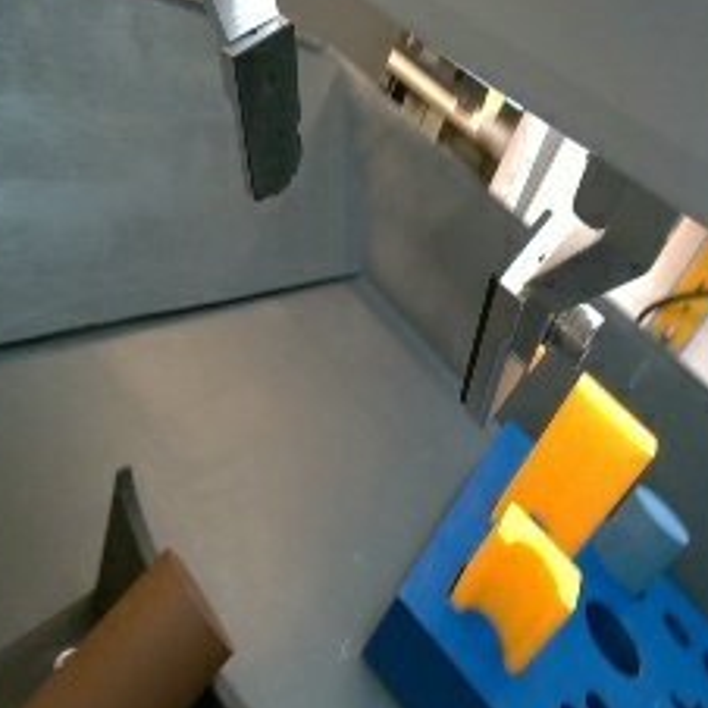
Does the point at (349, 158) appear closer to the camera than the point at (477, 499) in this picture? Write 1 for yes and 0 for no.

0

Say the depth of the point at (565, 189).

58.8cm

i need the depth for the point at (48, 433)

29.4cm

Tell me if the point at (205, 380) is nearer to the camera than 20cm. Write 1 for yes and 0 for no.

0

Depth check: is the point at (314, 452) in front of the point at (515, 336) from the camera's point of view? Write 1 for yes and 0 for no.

0

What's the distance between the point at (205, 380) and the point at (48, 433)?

11.7cm

